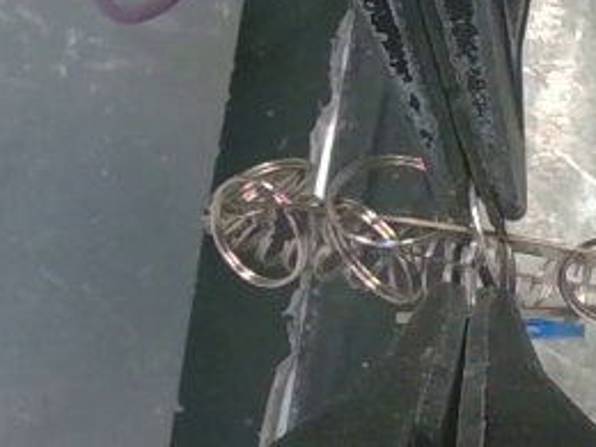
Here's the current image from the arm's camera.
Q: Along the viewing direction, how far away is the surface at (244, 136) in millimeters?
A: 461 mm
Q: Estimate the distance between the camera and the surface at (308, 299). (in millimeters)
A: 436 mm
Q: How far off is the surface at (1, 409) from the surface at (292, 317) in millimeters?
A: 153 mm
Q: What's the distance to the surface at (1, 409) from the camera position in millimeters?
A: 500 mm
